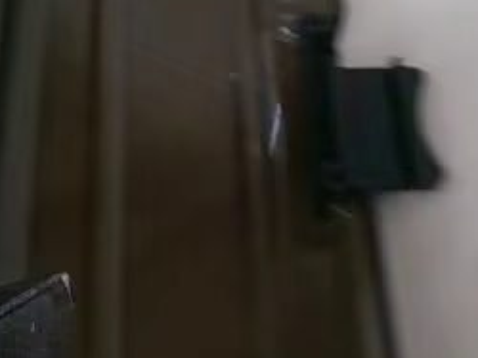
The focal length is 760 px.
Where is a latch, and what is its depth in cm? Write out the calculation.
Pixel: (375, 127)
Opposite edges: (308, 112), (416, 99)
Span in the image = sqrt((416 - 308)^2 + (112 - 99)^2) = 109 px
Physical span ≈ 2.6 cm
Depth = focal length * physical span / span in the image = 760 * 2.6 / 109 = 18.1 cm
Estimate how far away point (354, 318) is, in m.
0.149
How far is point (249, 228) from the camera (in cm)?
15.9
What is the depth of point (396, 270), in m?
0.155
